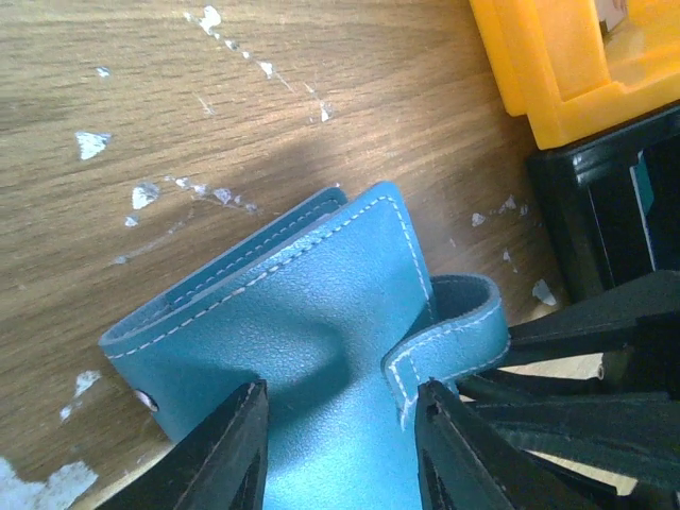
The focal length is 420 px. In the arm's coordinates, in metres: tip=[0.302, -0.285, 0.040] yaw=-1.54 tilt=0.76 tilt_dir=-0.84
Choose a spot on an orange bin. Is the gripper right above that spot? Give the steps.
Orange bin: at (579, 82)
Going straight down, the gripper lands at: (323, 400)
Offset right in the image: about 0.093 m
Offset up in the image: about 0.094 m
Image right, in the arm's axes = (cos(yaw), sin(yaw)) = (cos(-1.54), sin(-1.54)) = (0.031, -1.000)
Image up, in the arm's axes = (-sin(yaw), cos(yaw)) = (1.000, 0.031)
Move = offset right * image right + offset up * image up = 0.093 * (0.031, -1.000) + 0.094 * (1.000, 0.031) = (0.097, -0.090) m
New position = tip + move = (0.302, -0.285) + (0.097, -0.090) = (0.399, -0.375) m
Distance to move = sqrt(0.097^2 + (-0.090)^2) = 0.132 m
Lined up (within 0.02 m)? 0.132 >= 0.02, so no
